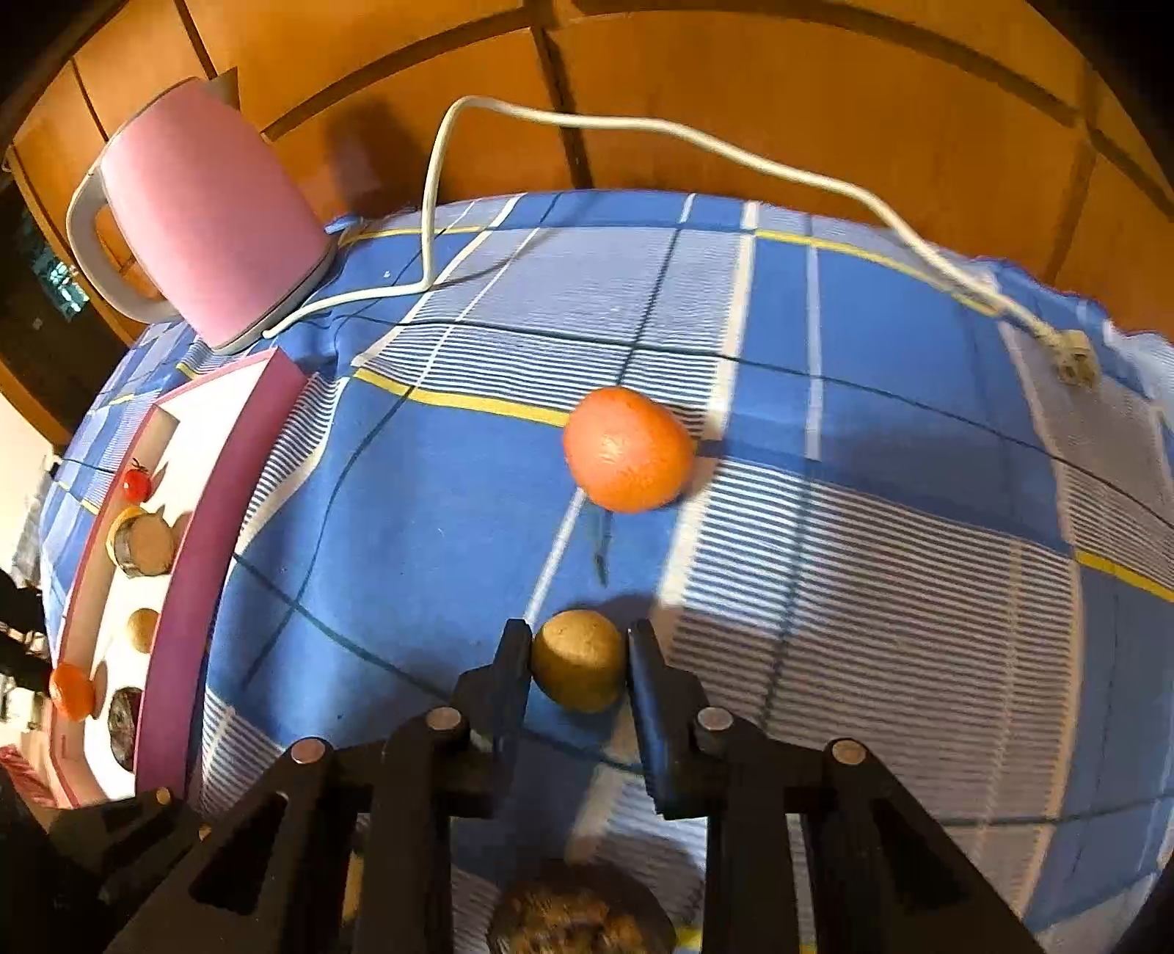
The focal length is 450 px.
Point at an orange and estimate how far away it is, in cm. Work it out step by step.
Position in the image: (628, 450)
Opposite edges: (566, 423), (688, 484)
Apparent size = sqrt((688 - 566)^2 + (484 - 423)^2) = 136 px
True size: about 4.1 cm
Distance = focal length * true size / apparent size = 450 * 4.1 / 136 = 13.6 cm
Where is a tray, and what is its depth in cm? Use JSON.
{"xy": [213, 529], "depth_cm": 15.3}
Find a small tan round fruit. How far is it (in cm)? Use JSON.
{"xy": [580, 665], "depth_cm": 10.7}
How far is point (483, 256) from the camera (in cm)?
24.5
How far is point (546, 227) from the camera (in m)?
0.250
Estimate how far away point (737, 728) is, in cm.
7.3
